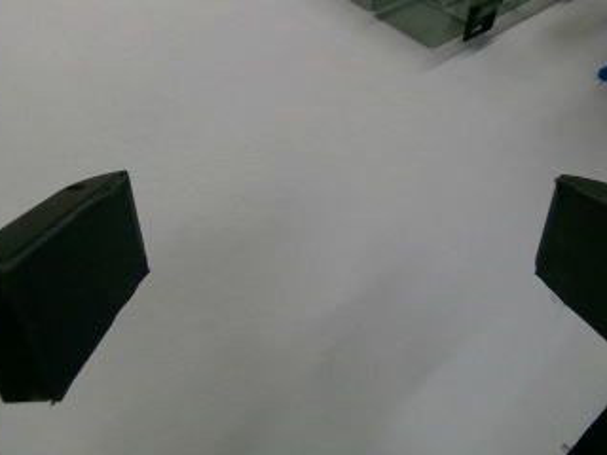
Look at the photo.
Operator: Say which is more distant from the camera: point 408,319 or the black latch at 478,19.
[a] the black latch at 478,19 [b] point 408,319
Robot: a
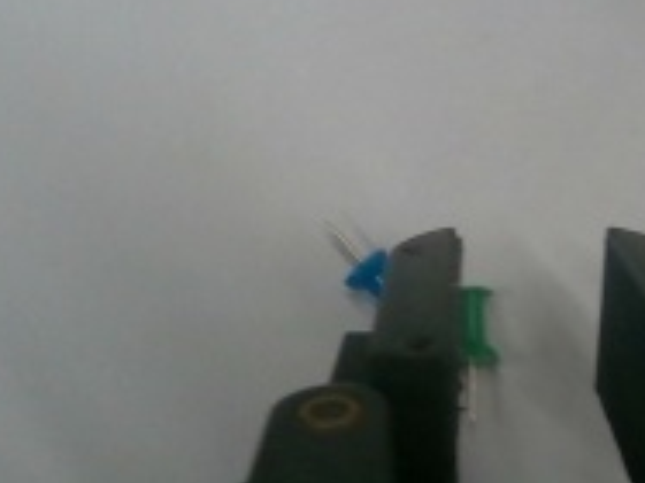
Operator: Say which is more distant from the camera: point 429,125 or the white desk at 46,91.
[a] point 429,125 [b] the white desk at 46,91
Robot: b
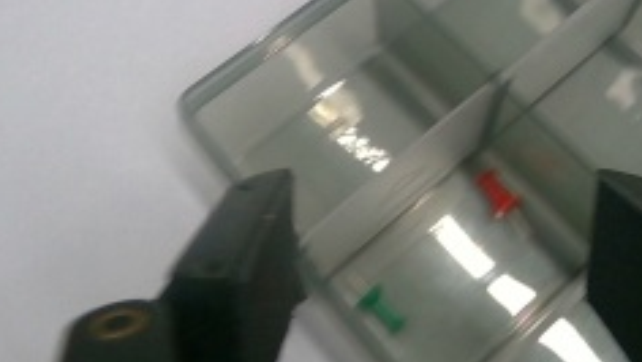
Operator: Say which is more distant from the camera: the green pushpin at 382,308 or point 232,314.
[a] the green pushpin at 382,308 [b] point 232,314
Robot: a
